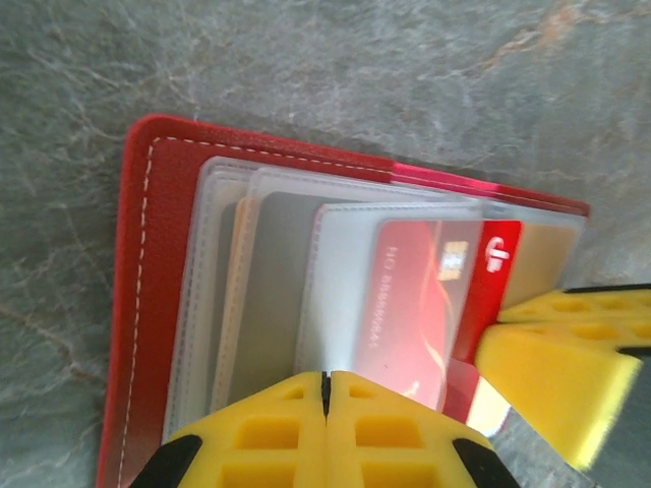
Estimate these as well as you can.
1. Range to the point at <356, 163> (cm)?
9.0 cm
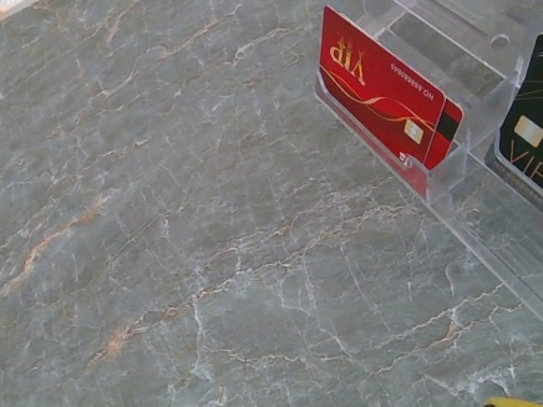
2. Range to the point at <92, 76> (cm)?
39.8 cm
